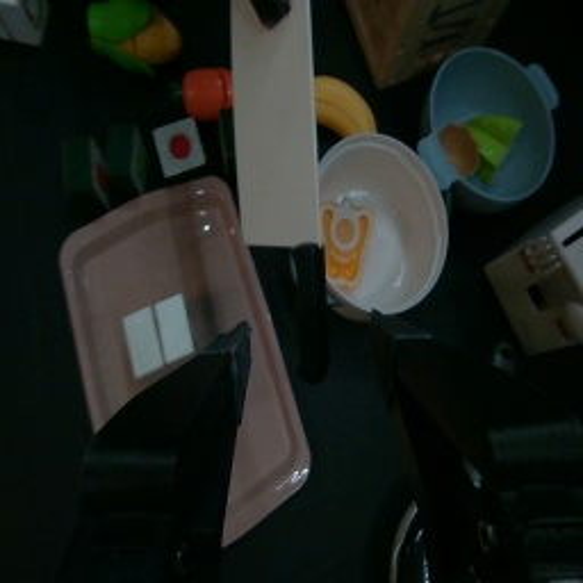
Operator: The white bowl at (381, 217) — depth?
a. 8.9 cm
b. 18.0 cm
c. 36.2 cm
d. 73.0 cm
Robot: c. 36.2 cm
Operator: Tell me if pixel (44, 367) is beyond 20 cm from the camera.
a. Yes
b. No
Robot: a. Yes
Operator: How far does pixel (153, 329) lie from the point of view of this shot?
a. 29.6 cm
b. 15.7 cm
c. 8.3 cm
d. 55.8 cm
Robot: a. 29.6 cm
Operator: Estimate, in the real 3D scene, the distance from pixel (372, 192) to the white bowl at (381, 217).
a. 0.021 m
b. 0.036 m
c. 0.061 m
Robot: a. 0.021 m
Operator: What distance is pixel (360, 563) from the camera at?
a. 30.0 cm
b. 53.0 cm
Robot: a. 30.0 cm
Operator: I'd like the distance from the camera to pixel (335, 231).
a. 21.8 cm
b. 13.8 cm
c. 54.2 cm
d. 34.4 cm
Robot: d. 34.4 cm
